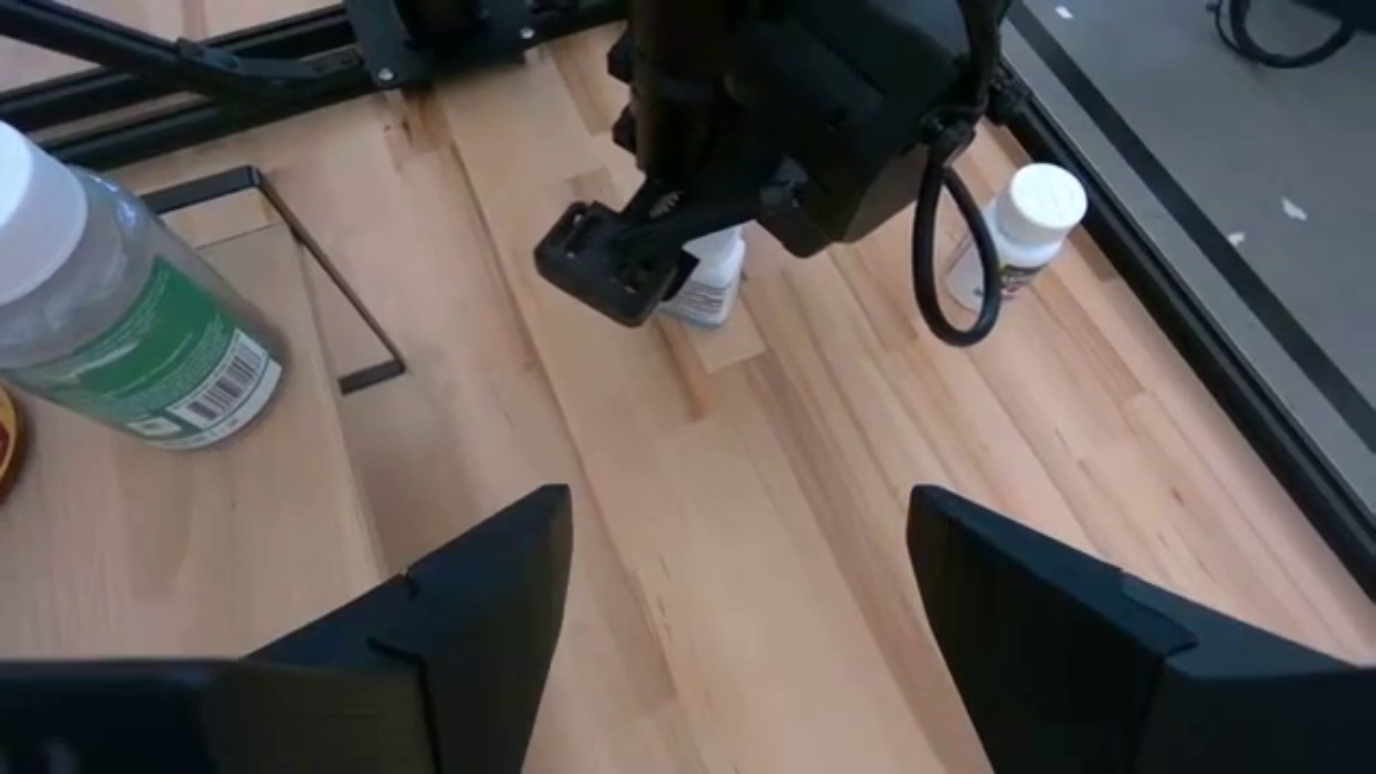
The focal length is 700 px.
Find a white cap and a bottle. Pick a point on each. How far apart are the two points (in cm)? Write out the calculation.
White cap: pixel (1043, 203), depth ≈ 38.7 cm
Bottle: pixel (136, 342), depth ≈ 19.9 cm
Difference in the image plane ≈ 37.1 cm
Depth difference = 38.7 - 19.9 = 18.8 cm
Distance = √(difference in the image plane² + depth difference²) = √(37.1² + 18.8²) = 41.6 cm
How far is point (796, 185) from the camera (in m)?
0.251
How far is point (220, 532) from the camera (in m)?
0.248
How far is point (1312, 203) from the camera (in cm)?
151.5
